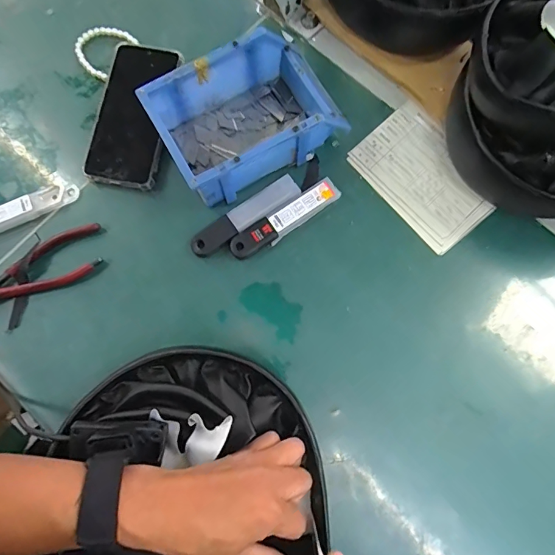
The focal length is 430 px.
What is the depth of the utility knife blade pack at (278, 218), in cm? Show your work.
Edge pixels: (233, 255), (334, 186)
True size ~ 12.9 cm
Apparent size = sqrt((334 - 233)**2 + (255 - 186)**2) = 122 px
Depth = focal length * true size / apparent size = 430 * 12.9 / 122 = 45.5 cm
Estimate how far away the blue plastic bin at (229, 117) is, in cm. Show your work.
Edge pixels: (171, 155), (316, 75)
True size ~ 17.0 cm
Apparent size = sqrt((316 - 171)**2 + (155 - 75)**2) = 166 px
Depth = focal length * true size / apparent size = 430 * 17.0 / 166 = 44.0 cm
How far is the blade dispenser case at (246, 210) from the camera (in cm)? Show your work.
Edge pixels: (192, 251), (295, 182)
True size ~ 13.0 cm
Apparent size = sqrt((295 - 192)**2 + (251 - 182)**2) = 124 px
Depth = focal length * true size / apparent size = 430 * 13.0 / 124 = 45.1 cm
